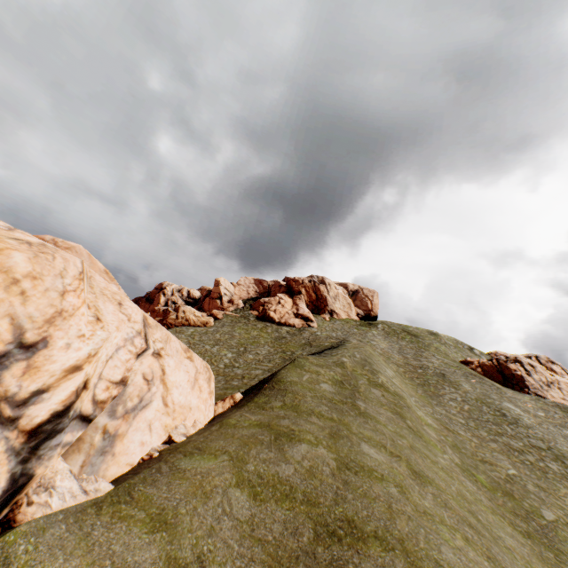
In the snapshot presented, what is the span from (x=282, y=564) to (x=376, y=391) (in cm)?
1692

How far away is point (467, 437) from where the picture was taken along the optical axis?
2345 centimetres

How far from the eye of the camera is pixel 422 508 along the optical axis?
1063cm

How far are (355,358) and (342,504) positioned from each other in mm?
19270

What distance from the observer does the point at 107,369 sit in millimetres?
10078

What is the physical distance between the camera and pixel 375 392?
2273 cm

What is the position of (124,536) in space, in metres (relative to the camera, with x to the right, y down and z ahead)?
(-4.28, 6.79, 7.63)

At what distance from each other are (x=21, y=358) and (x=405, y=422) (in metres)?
21.1

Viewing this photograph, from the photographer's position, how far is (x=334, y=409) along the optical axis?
17812 millimetres

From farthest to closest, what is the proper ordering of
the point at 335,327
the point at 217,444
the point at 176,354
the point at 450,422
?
1. the point at 335,327
2. the point at 450,422
3. the point at 176,354
4. the point at 217,444

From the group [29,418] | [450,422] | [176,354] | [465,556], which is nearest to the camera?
[29,418]

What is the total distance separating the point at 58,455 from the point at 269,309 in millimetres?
52484

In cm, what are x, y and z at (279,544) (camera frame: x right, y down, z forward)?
(-14, 770, 840)

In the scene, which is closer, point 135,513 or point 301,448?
point 135,513

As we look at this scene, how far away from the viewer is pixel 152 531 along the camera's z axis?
26.0 feet

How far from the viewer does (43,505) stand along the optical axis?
7.55m

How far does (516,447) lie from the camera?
76.1 feet

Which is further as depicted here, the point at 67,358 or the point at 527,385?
the point at 527,385

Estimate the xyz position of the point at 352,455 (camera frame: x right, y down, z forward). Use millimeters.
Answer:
(3147, 7856, 12992)

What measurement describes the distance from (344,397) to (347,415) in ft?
10.9

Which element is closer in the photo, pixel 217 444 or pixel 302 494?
pixel 302 494

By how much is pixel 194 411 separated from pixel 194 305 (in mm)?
59168

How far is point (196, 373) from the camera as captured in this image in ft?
59.6
